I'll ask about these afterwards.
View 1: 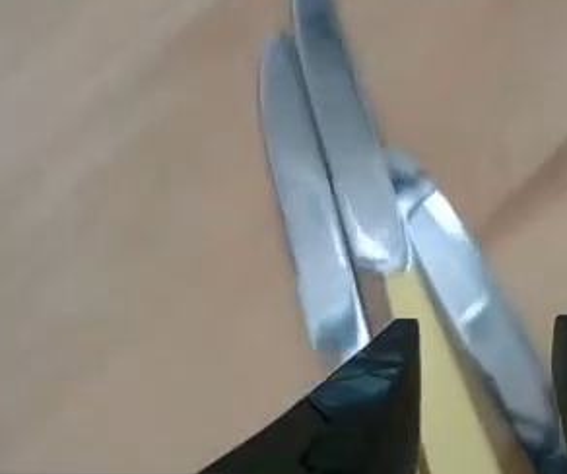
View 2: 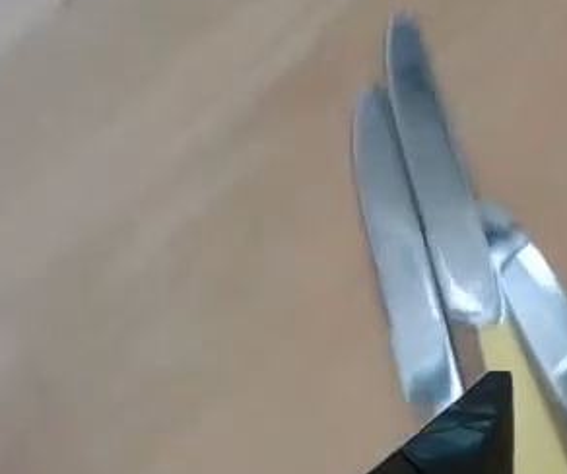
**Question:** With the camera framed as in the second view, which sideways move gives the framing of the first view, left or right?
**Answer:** right

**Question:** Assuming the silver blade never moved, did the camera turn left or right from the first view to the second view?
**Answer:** left

